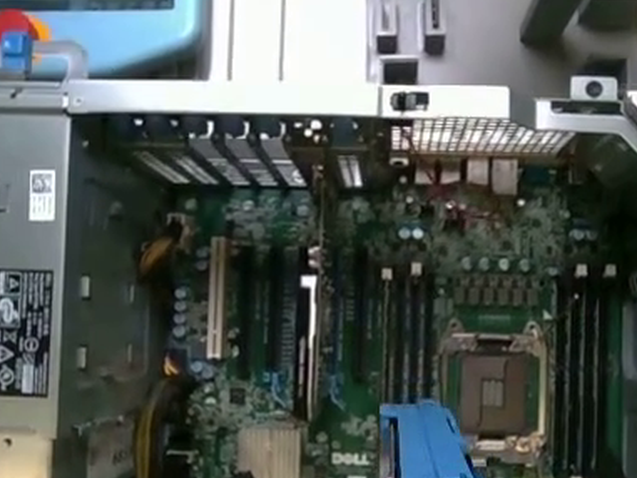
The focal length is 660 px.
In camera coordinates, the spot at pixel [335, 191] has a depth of 46.7 centimeters.
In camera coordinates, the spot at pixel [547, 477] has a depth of 44.2 centimeters.
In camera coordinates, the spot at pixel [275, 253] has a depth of 48.5 centimeters.
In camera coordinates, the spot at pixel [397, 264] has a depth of 45.7 centimeters.
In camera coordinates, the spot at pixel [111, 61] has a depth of 49.0 centimeters.
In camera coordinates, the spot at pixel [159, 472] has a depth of 39.9 centimeters.
